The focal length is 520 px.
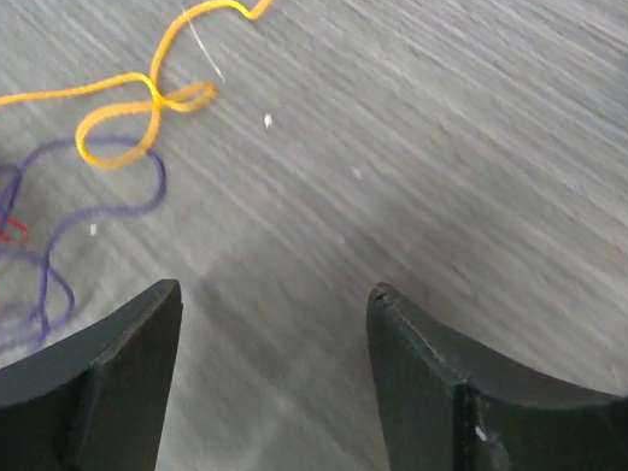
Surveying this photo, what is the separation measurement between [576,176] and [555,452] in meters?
0.125

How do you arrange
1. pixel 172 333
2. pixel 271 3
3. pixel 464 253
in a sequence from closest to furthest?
pixel 172 333, pixel 464 253, pixel 271 3

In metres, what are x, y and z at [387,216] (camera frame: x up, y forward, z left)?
(0.006, 0.166, -0.023)

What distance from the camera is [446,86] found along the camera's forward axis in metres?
0.171

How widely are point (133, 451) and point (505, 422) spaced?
0.074 m

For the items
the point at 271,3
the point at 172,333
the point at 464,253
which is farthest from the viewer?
the point at 271,3

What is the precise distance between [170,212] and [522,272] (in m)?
0.114

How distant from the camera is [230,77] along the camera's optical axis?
185 millimetres

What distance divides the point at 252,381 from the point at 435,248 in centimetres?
7.0

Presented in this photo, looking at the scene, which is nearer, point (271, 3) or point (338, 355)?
point (338, 355)

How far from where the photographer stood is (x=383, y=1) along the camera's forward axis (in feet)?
0.595

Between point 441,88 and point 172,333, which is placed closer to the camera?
point 172,333

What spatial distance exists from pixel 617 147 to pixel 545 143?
2.0 cm

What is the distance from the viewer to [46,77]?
199mm

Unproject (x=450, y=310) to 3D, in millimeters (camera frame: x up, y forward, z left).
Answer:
(-22, 157, -40)

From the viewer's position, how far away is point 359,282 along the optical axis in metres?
0.163

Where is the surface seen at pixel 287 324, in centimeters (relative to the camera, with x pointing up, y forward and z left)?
(-2.8, 16.4, 0.9)

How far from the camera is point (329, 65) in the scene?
180 millimetres

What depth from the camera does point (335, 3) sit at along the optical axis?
184mm

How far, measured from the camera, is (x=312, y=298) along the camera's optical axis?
0.164 m

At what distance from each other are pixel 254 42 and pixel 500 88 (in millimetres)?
86

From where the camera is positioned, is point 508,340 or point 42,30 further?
point 42,30

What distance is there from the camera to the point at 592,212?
0.156m
